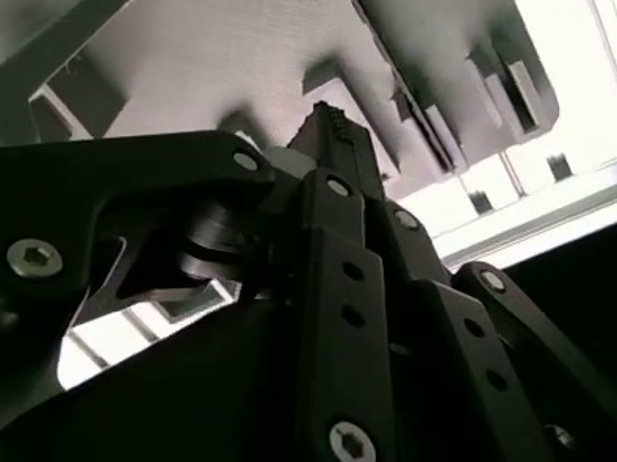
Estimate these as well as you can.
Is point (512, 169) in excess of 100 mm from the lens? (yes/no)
yes
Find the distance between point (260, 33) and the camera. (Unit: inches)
9.7 in
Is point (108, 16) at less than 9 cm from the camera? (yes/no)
no
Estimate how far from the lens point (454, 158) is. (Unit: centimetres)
25.5 cm
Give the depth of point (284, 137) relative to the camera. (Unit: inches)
10.8 in
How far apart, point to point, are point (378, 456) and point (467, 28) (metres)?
0.214 m
